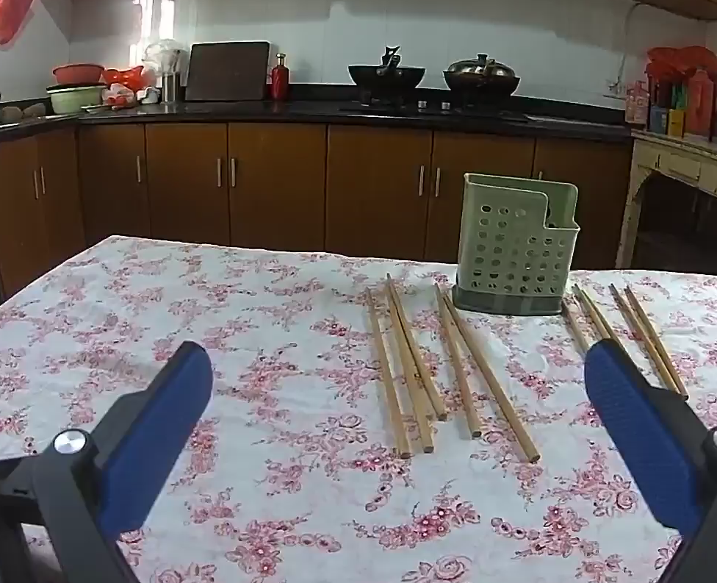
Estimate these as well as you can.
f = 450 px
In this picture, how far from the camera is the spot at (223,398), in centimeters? 34.1 centimeters
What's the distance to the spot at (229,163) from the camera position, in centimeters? 158.3 centimeters
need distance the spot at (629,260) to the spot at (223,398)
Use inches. 64.1 inches
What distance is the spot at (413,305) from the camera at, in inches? 19.6 inches
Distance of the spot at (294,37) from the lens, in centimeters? 186.4 centimeters
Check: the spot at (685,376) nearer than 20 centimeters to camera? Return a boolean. false
